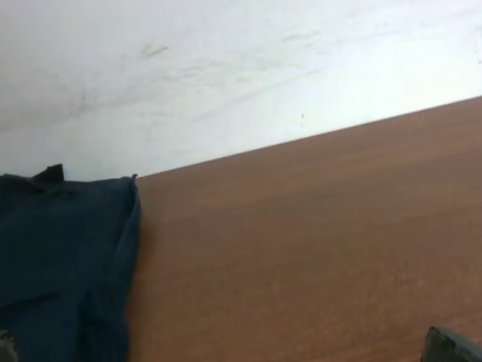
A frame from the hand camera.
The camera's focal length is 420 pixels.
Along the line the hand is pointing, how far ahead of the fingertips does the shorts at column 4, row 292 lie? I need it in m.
0.206 metres
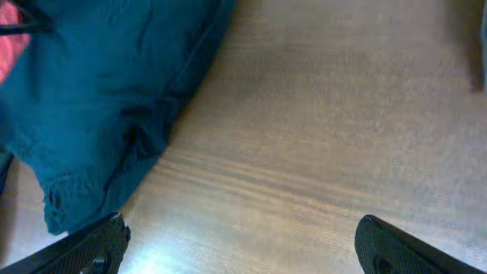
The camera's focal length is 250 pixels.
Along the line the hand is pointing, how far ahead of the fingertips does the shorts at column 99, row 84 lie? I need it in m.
0.281 metres
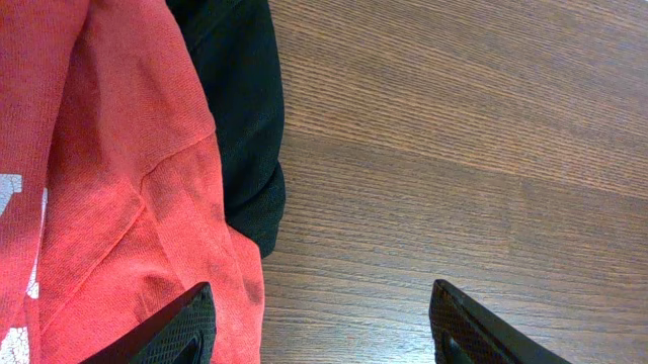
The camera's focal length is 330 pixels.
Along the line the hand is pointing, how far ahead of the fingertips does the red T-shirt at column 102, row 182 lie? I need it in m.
0.048 metres
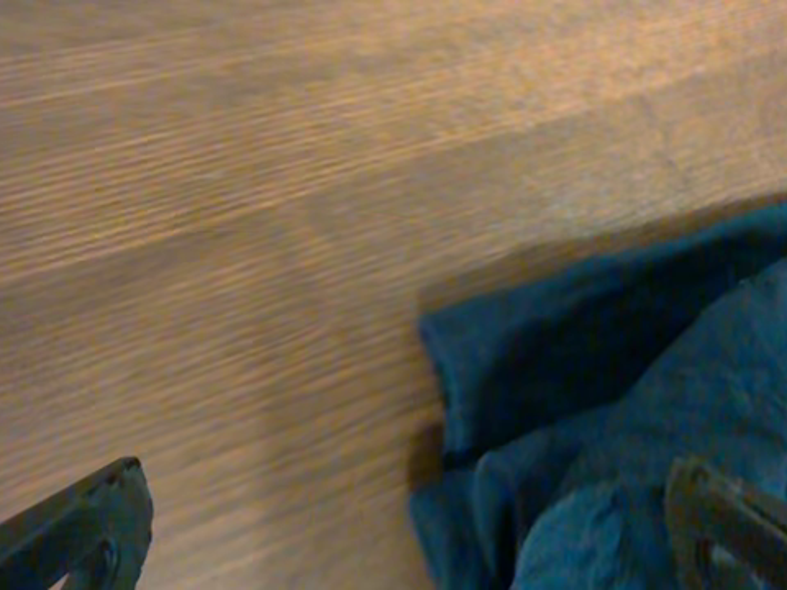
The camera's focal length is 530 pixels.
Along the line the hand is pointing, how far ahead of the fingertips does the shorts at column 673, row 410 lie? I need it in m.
0.049 metres
